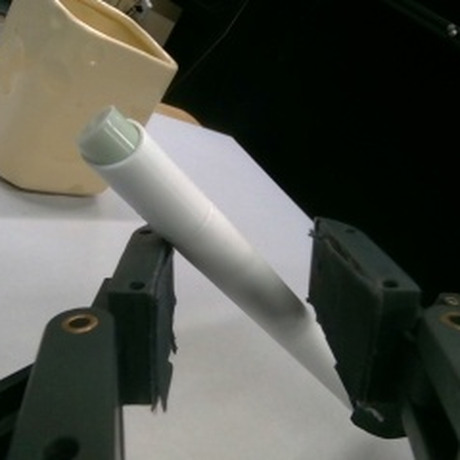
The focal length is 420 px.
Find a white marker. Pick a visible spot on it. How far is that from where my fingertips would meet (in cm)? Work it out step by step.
Where the fingertips would meet: at (237, 257), depth ≈ 11.4 cm
White marker: at (129, 160), depth ≈ 10.0 cm
Forward = object depth - fingertip depth = 10.0 - 11.4 = -1.4 cm
Right of the fingertips ≈ -2.7 cm
Down from the fingertips ≈ -2.4 cm
Total distance = sqrt(forward^2 + right^2 + down^2) = sqrt((-1.4)^2 + (-2.7)^2 + (-2.4)^2) = 3.9 cm
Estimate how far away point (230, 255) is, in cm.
9.6
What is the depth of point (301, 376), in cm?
28.0
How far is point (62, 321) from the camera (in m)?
0.07
